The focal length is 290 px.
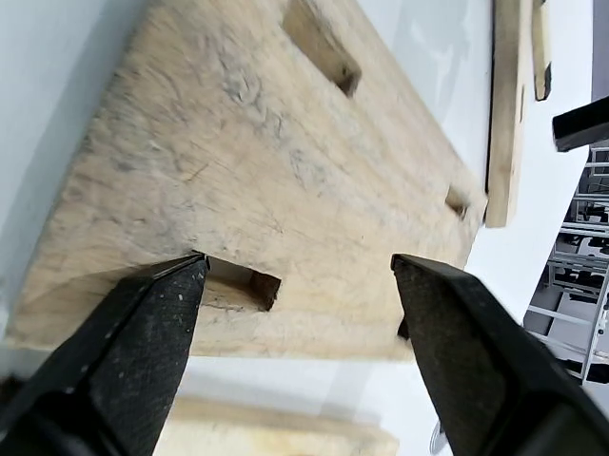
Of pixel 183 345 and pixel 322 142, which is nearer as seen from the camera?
pixel 183 345

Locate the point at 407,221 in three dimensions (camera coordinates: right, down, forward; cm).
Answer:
(5.6, -1.3, 15.2)

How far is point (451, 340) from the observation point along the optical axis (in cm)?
6.6

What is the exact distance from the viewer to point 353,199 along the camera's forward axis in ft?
0.40

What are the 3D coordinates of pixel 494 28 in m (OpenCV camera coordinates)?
(0.154, -0.175, 0.230)

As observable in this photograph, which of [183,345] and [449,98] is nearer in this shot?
[183,345]

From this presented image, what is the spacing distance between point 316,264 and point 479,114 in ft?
0.73

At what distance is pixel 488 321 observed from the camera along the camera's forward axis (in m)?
0.06

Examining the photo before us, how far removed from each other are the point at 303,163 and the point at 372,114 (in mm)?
42

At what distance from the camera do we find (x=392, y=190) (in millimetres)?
138

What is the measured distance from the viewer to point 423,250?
171 millimetres

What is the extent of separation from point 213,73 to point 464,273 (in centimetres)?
8.3

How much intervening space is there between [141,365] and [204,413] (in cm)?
6.2

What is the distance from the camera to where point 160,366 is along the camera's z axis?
0.225 ft

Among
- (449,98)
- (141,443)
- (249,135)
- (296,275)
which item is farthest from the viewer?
(449,98)

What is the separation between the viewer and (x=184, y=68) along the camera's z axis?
0.07 m

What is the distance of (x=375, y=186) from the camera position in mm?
129

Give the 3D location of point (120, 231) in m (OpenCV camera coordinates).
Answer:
(-0.047, -0.004, 0.075)

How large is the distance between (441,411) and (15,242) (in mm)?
119

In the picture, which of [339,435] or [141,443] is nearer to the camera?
[141,443]

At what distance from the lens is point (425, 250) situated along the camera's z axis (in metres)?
0.17

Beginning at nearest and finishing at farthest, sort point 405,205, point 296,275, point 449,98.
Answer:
1. point 296,275
2. point 405,205
3. point 449,98

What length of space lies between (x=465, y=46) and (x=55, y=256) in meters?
0.27
